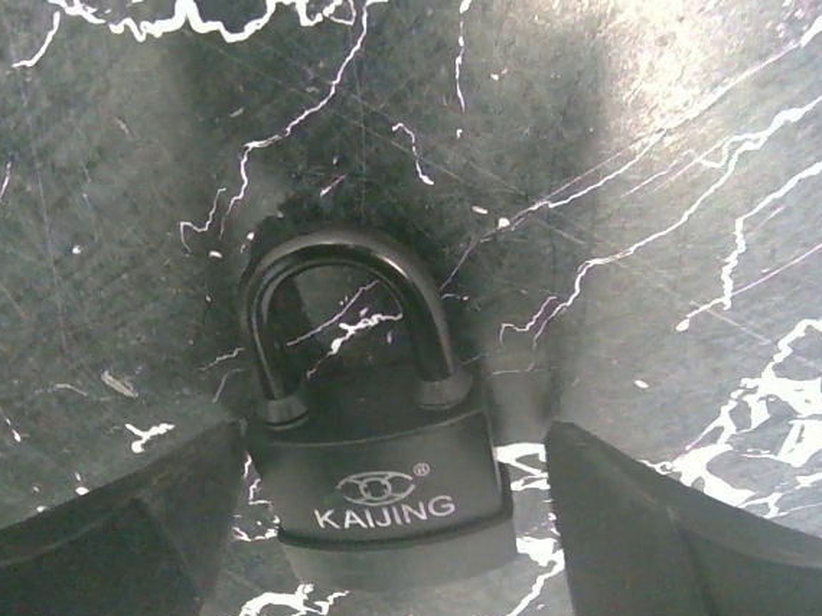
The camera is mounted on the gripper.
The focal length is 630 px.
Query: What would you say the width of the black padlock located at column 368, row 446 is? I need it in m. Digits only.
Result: 0.052
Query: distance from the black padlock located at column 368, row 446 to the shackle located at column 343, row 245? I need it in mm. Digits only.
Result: 40
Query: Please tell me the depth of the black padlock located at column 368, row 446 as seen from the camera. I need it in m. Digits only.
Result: 0.127
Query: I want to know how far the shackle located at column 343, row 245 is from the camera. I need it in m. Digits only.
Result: 0.114
